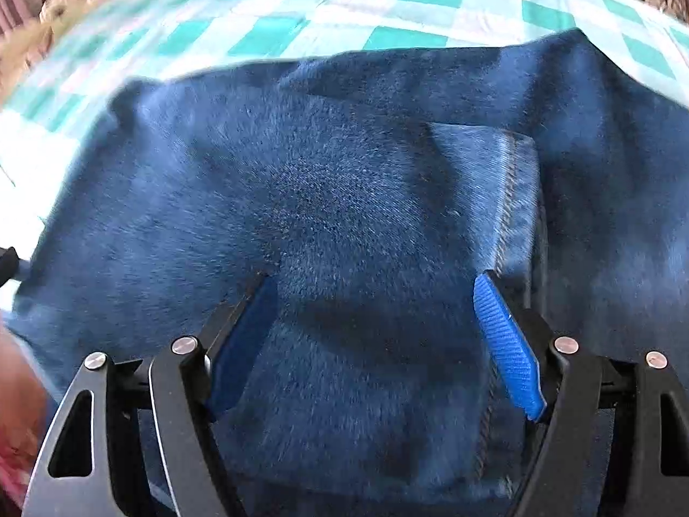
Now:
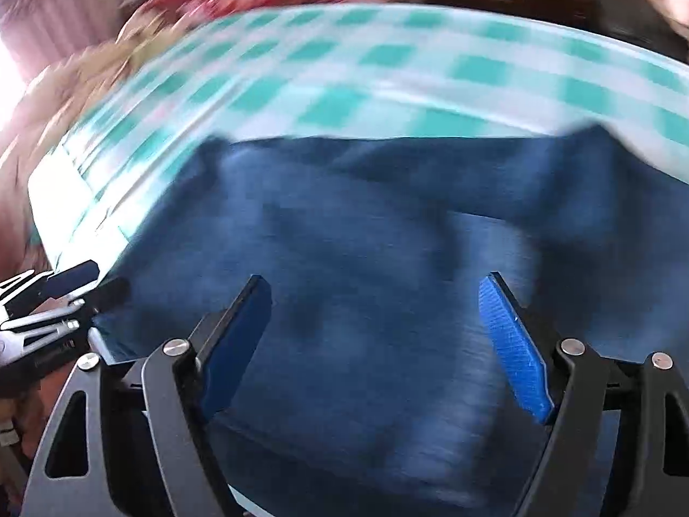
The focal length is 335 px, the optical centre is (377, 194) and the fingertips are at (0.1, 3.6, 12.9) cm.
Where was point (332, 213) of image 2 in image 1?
[277, 141]
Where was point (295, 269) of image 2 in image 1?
[236, 217]
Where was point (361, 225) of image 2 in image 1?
[316, 150]
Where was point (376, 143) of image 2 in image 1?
[324, 59]
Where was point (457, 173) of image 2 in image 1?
[428, 83]
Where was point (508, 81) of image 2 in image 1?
[464, 3]
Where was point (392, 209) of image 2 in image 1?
[358, 122]
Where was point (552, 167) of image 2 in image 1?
[532, 74]
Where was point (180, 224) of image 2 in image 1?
[93, 188]
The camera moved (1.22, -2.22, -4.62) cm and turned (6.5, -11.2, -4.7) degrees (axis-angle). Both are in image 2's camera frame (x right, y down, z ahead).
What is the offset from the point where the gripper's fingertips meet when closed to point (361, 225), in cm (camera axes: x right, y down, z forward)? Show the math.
Match in image 1: (316, 150)
Lens distortion: small
Without the rotation = (316, 150) rotated by (-6.5, 11.2, 4.7) degrees = (385, 187)
Disparity in y = 187 - 225 = -38 px
Pixels from centre = 187 - 194 = -7 px
Depth = (focal length * move down - pixels from centre * move ahead) / disparity = (335 * (-2.22) - (-7) * (-4.62)) / (-38) = (-743.7 - 32.34) / (-38) = -776.04 / (-38) = 20.4 cm
Right of the camera = (x - centre x) * depth / focal length = (361 - 377) * 20.4 / 335 = -1.0 cm
Down from the camera = (y - centre y) * depth / focal length = (225 - 194) * 20.4 / 335 = 1.9 cm
Offset = (right, down, depth) - fingertips = (-1.0, 1.9, 20.4) - (0.1, 3.6, 12.9) = (-1.1, -1.7, 7.5) cm
If I closed now, would that point be between the fingertips? no
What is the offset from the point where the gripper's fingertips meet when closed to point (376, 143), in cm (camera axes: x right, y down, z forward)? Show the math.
Match in image 1: (324, 59)
Lens distortion: too large to triangulate
Depth by eye ~ 25.0 cm
Right of the camera = (x - centre x) * depth / focal length = (376 - 377) * 25.0 / 335 = -0.1 cm
Down from the camera = (y - centre y) * depth / focal length = (143 - 194) * 25.0 / 335 = -3.8 cm
Offset = (right, down, depth) - fingertips = (-0.1, -3.8, 25.0) - (0.1, 3.6, 12.9) = (-0.2, -7.4, 12.1) cm
If I closed now, would that point be between the fingertips? no
